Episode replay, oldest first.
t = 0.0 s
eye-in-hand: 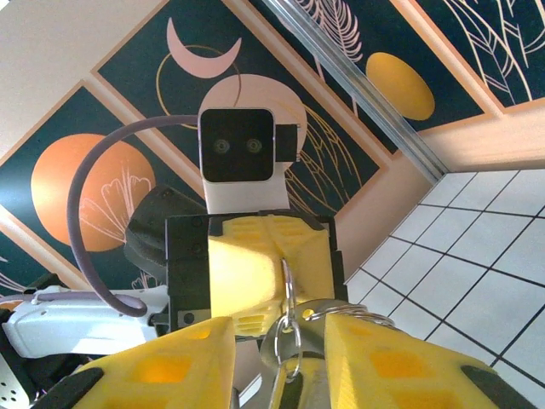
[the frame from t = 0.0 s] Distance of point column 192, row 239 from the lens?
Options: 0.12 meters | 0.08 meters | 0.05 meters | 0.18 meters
0.18 meters
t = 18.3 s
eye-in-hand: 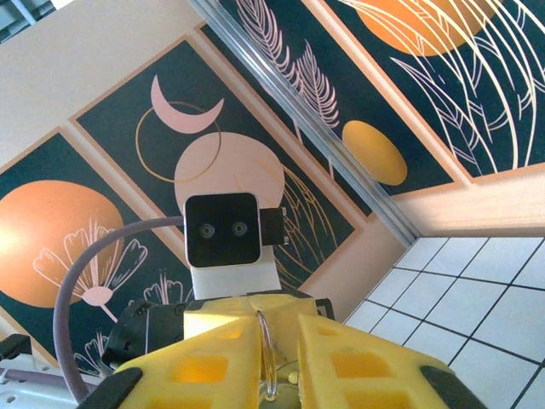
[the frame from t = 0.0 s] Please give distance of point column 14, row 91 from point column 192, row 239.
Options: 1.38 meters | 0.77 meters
0.77 meters
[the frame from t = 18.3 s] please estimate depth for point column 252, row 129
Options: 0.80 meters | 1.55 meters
0.80 meters
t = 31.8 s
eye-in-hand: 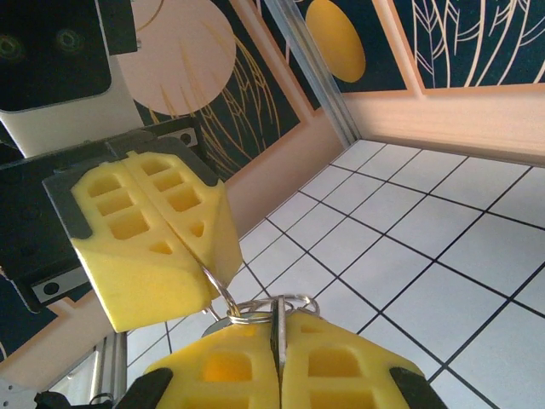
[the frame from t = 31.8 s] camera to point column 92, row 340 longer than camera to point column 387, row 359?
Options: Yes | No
Yes
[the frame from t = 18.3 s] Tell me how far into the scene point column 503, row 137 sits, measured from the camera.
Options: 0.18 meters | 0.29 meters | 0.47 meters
0.47 meters
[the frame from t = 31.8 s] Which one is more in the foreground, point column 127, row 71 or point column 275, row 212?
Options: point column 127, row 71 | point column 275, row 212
point column 127, row 71
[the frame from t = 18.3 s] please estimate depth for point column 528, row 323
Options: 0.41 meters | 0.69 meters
0.41 meters
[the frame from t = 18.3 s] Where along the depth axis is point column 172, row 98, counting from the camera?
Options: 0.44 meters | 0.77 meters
0.77 meters
